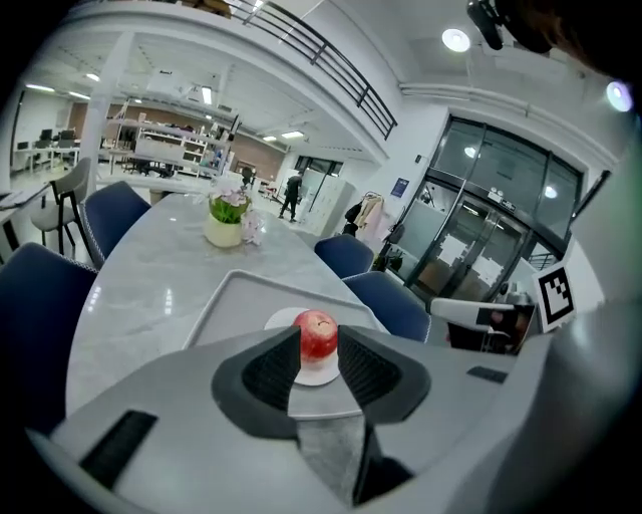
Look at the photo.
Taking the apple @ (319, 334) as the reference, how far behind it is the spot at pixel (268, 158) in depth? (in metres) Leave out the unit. 5.73
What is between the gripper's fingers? A red apple is between the gripper's fingers, though it's hard to tell if they are touching it.
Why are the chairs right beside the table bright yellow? They're dark blue, not yellow.
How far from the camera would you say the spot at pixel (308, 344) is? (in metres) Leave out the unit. 0.19
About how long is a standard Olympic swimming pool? 50 meters.
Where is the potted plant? The potted plant is on the marble-look table, beyond the gray tray.
